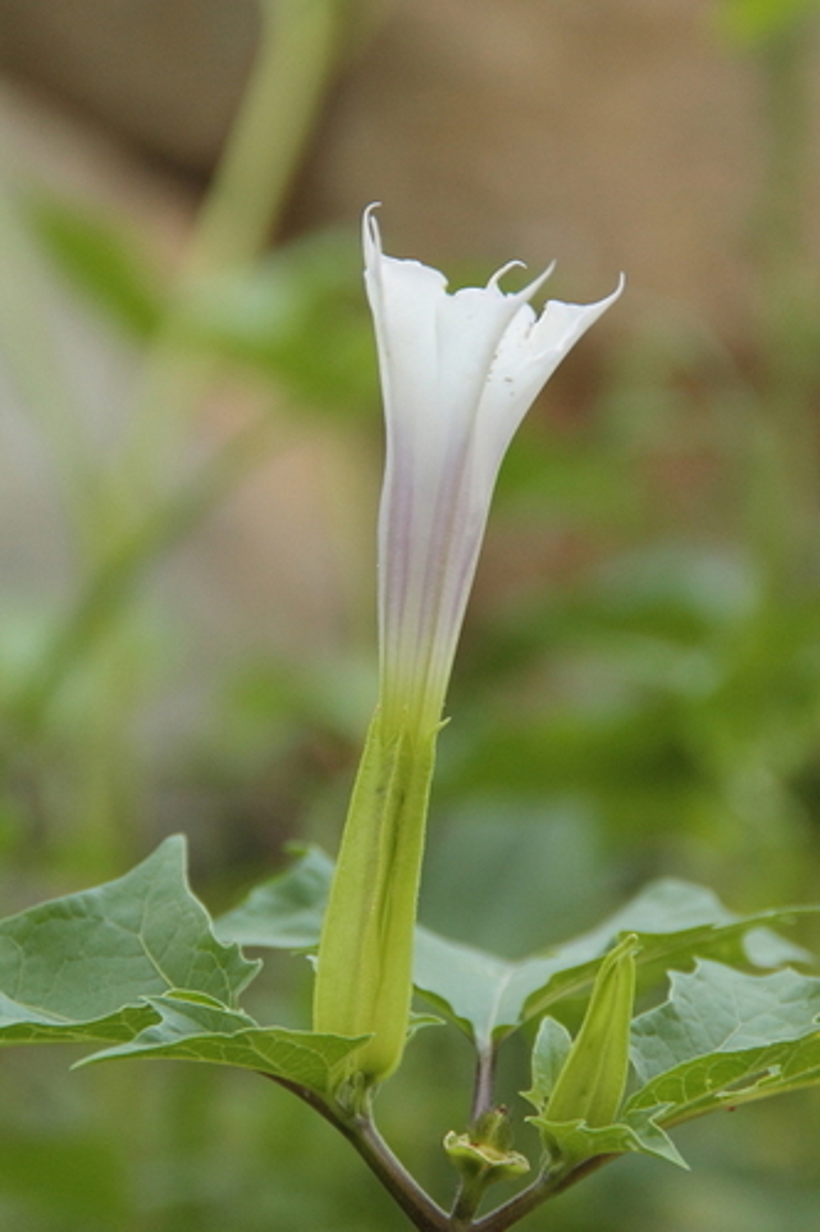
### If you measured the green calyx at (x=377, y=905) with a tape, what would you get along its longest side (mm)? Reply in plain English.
Roughly 36 millimeters at its longest.

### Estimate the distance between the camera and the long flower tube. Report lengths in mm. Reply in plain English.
Roughly 242 millimeters.

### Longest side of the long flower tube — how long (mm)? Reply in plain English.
Maybe 78 millimeters.

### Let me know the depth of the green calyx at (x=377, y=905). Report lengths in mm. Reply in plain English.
Roughly 237 millimeters.

